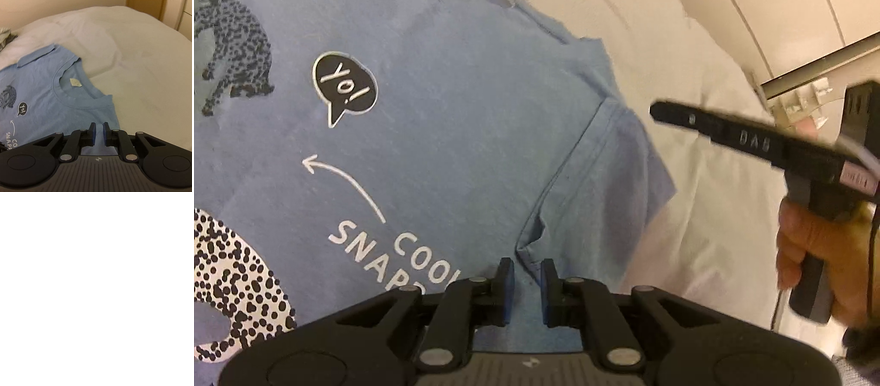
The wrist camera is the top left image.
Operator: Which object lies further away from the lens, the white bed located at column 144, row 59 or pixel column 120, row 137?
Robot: the white bed located at column 144, row 59
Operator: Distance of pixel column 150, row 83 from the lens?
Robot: 21.9 cm
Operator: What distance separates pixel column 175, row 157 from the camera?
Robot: 4.2 cm
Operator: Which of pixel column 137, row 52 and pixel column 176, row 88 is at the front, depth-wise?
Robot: pixel column 176, row 88
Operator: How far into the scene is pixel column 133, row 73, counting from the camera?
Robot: 23.8 cm
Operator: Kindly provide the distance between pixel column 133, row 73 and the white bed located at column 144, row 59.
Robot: 7.7 cm
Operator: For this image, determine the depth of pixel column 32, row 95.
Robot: 21.5 cm
